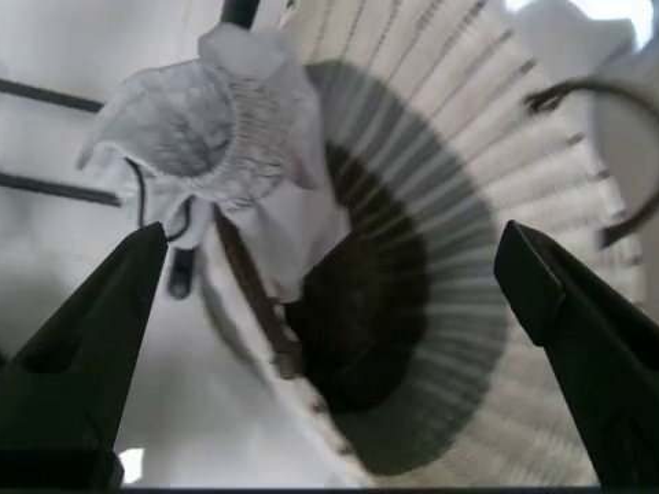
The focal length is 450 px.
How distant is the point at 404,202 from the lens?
0.67 m

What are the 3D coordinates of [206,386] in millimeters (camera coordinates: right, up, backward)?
(-198, -224, -701)

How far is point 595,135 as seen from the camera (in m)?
1.08

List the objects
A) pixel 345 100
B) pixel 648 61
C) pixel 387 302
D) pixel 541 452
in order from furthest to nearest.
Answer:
pixel 648 61 > pixel 387 302 > pixel 345 100 > pixel 541 452

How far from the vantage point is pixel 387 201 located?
27.22 inches

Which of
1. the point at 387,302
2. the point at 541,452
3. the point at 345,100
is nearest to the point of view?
the point at 541,452

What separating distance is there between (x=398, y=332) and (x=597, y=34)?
0.97 m

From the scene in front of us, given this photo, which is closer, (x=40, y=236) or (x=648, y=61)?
(x=40, y=236)

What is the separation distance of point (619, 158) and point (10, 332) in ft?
4.06

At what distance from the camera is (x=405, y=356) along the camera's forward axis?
0.67m

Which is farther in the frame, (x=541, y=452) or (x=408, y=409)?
(x=408, y=409)

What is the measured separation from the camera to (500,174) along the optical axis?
19.21 inches

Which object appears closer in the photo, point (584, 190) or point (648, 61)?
point (584, 190)

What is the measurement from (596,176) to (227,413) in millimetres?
601

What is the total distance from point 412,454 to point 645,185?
826 mm

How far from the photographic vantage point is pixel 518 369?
1.582ft

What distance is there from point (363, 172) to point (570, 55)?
0.76 metres

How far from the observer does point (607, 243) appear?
0.41m

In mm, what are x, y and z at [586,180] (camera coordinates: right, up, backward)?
(226, 59, -404)

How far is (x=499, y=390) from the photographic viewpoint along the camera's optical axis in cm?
49.0

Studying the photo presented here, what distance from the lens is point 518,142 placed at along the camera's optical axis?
0.45 metres

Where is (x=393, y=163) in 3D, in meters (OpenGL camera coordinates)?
(0.088, 0.115, -0.624)

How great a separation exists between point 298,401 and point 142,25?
2.282ft
